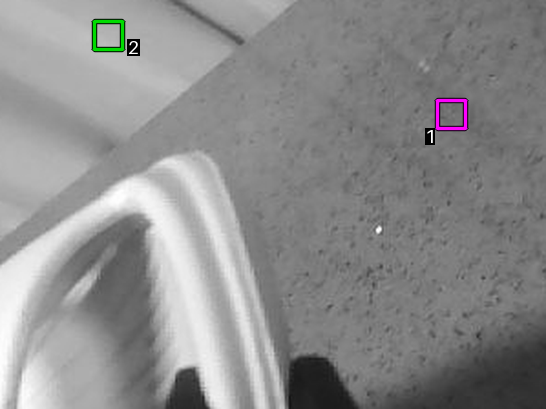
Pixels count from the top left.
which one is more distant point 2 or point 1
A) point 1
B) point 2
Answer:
B
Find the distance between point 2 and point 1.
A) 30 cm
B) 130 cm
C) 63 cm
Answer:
A
